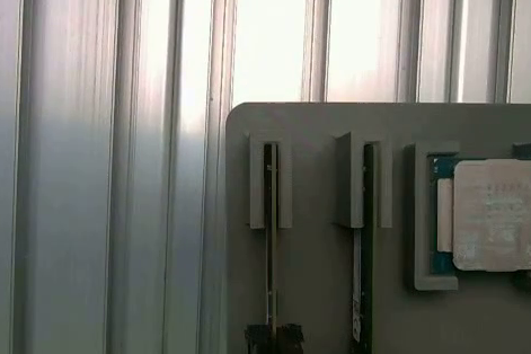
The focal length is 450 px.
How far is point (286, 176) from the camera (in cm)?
16.0
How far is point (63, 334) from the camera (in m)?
0.187
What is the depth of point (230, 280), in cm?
18.1
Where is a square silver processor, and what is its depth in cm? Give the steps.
Pixel: (505, 213)
Opposite edges: (505, 159), (505, 271)
Size in pixels = 271 - 159 = 112 px
Actual size ≈ 4.3 cm
Distance = focal length × actual size / size in pixels = 450 × 4.3 / 112 = 17.3 cm
